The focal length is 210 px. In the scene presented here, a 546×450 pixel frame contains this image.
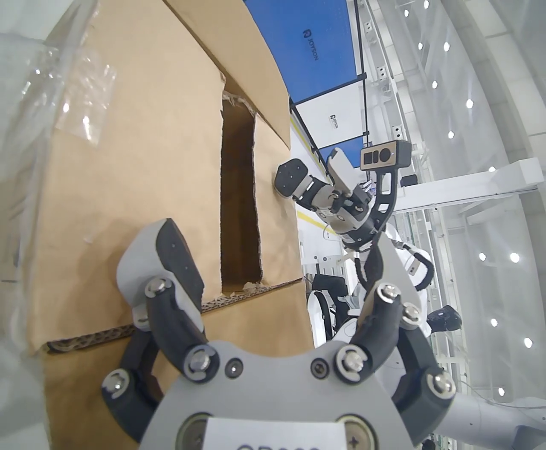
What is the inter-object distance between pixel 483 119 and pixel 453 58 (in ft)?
5.254

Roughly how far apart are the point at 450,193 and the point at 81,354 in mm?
5488

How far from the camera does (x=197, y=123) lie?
0.540 ft

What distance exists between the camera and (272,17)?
1.805 m

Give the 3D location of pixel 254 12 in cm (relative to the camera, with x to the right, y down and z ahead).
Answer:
(-22.1, -196.3, 176.1)

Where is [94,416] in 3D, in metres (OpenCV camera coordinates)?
(-0.074, 0.077, 0.072)

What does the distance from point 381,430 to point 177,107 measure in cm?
19.8

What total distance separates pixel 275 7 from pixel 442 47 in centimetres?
501.4

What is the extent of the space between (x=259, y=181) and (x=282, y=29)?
99.23 inches

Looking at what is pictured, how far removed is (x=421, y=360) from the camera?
0.067 metres

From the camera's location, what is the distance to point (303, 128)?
3440 mm

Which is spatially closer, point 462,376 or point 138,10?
point 138,10

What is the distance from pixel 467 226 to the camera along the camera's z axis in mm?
5089

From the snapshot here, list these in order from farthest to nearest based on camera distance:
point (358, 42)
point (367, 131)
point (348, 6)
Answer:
point (367, 131) → point (358, 42) → point (348, 6)

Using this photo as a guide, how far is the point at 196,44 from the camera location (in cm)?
17.4

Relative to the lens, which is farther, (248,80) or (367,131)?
(367,131)

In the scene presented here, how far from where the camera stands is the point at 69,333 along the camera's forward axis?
0.074 metres

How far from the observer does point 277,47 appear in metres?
2.099

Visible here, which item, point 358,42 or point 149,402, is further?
point 358,42

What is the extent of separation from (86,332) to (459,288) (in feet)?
22.956

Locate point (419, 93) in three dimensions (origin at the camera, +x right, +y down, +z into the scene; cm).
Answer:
(370.2, -344.8, 507.6)

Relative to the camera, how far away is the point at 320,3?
5.590 feet

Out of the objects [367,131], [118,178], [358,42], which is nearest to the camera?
[118,178]
